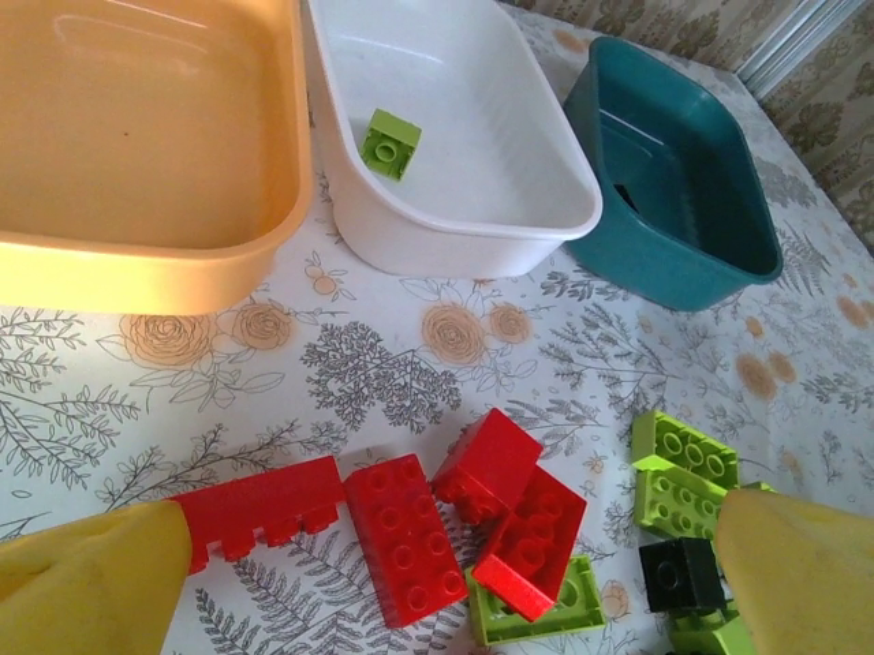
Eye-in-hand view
Pick the red bricks as your reference: is the orange tray seen at column 137, row 123 to the left or to the right in the frame?
left
To get the red bricks to the orange tray seen at column 137, row 123, which way does it have to go in the frame: down or up?
up
Is 20 centimeters of forward travel too little to carry the fingertips to the point where they line up with the orange tray seen at column 137, row 123?
yes
Does forward motion of 15 centimeters put the gripper's fingertips on the far side of the point level with the red bricks?
yes
